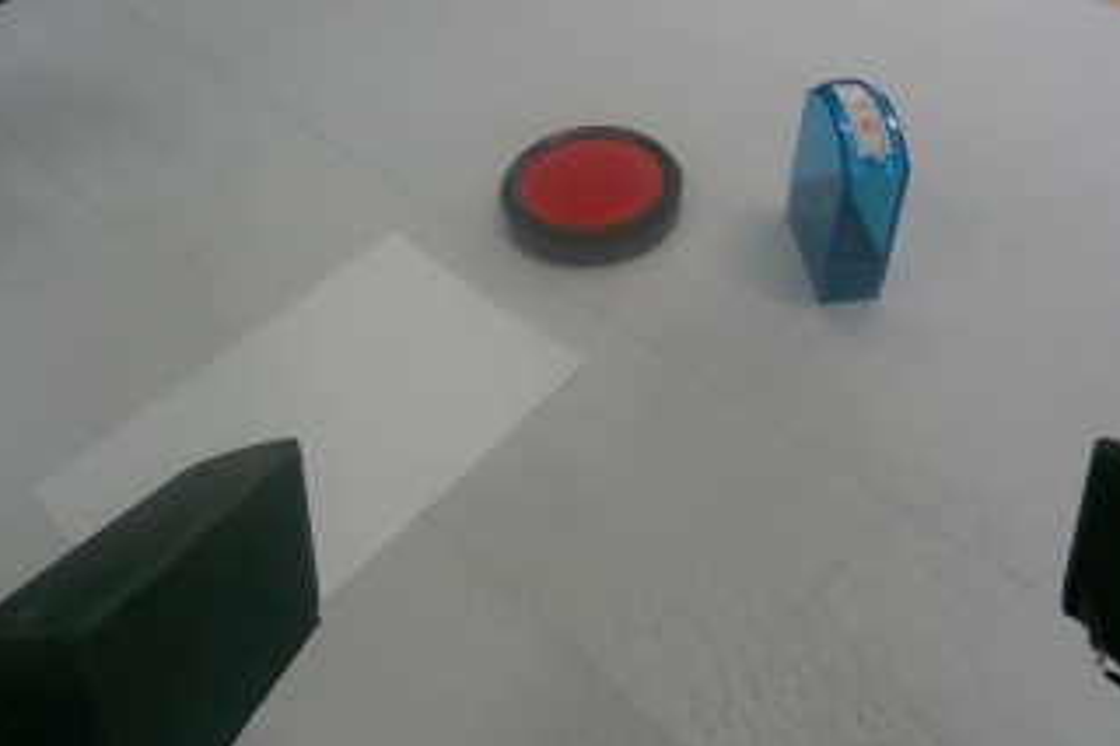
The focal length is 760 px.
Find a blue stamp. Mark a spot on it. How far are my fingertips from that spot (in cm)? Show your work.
Where the fingertips would meet: at (678, 463), depth ≈ 11.2 cm
Blue stamp: at (848, 190), depth ≈ 22.8 cm
Ahead = object depth - fingertip depth = 22.8 - 11.2 = 11.6 cm
Right of the fingertips ≈ 6.0 cm
Down from the fingertips ≈ -7.5 cm
Straight-line distance = √(ahead² + right² + down²) = √(11.6² + 6.0² + (-7.5)²) = 15.1 cm
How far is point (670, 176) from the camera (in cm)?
28.8
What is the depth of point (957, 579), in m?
0.202
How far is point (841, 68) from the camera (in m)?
0.345
